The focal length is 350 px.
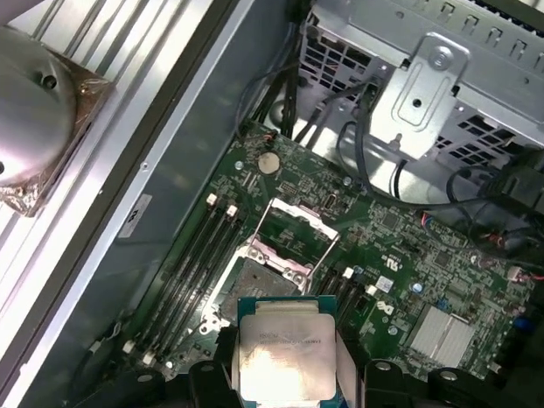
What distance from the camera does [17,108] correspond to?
0.928ft

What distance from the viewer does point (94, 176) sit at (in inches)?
13.76

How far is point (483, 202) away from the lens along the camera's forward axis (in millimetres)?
297

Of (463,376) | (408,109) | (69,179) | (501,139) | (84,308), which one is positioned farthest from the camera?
(69,179)

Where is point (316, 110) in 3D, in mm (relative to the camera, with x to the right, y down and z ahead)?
(43, -91, 342)

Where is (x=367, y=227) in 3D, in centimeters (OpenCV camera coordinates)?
(8.8, 2.1, 31.8)

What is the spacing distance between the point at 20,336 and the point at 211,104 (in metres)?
0.160

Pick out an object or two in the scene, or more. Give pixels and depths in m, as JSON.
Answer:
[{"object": "cpu cover", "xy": [304, 217], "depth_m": 0.319}]

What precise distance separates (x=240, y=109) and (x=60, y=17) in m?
0.242

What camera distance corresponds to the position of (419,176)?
334 millimetres

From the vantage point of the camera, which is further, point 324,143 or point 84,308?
point 324,143

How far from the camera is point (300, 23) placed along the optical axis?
0.929ft

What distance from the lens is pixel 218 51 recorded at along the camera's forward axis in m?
0.177

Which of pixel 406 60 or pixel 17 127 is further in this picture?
pixel 17 127

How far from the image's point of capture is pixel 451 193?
1.009ft

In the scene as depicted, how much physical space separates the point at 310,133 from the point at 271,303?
0.217m

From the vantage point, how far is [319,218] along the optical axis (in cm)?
31.8

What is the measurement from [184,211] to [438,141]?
0.781 ft
